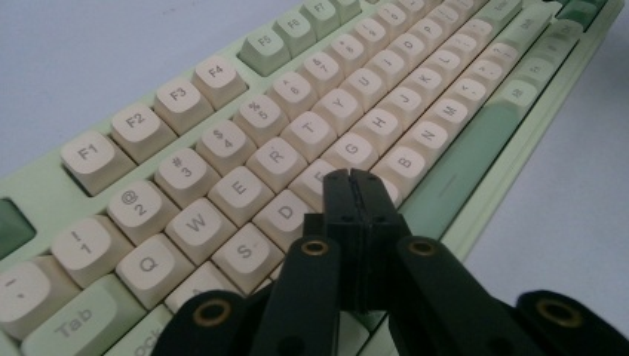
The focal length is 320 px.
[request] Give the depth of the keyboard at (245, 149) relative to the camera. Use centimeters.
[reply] 12.5 cm
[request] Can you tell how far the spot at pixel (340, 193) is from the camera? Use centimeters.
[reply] 8.5 cm
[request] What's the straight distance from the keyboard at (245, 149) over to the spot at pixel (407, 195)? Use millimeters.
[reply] 65 mm
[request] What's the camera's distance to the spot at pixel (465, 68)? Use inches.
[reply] 6.6 in
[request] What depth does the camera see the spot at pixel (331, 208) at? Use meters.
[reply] 0.079 m
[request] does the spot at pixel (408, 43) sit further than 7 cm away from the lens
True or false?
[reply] true
